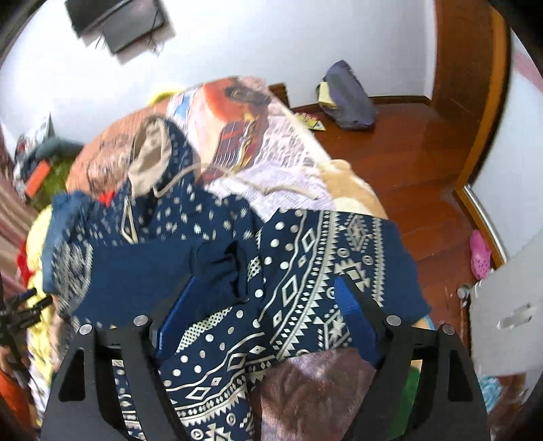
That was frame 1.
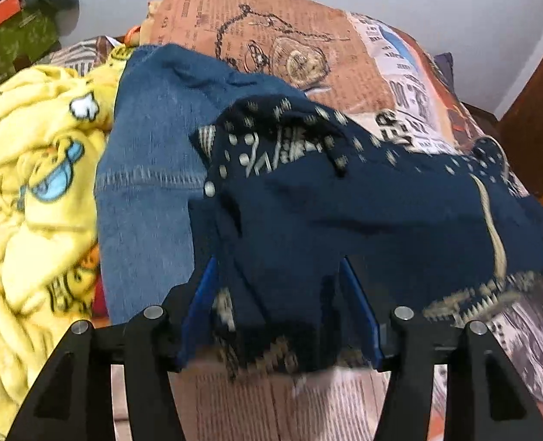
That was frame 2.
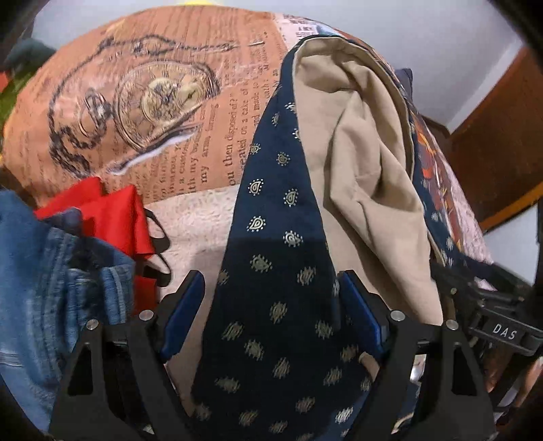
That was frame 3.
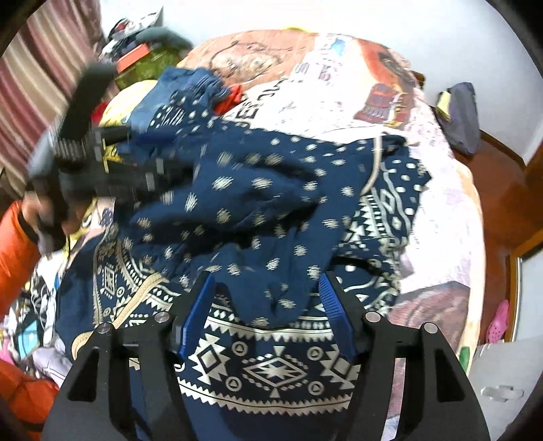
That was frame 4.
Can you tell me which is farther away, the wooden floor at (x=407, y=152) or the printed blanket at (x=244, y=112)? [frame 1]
wooden floor

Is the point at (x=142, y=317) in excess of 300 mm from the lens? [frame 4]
No.

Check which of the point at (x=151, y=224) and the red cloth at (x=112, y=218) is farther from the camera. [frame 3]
point at (x=151, y=224)

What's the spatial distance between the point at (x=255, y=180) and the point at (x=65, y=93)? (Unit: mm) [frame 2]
289

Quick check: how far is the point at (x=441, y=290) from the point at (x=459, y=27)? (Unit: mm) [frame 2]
1684

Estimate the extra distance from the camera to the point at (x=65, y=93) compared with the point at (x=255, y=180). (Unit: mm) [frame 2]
49

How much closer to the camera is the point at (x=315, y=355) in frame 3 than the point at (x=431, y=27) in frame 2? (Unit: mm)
875

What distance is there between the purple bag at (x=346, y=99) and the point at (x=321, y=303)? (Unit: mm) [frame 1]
1288

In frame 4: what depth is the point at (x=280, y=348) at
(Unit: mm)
135

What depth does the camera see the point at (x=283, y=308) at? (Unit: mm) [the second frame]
148

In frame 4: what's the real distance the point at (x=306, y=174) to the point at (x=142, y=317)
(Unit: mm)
188

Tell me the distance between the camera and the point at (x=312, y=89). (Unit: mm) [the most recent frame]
333

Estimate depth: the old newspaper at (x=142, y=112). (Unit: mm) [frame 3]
175

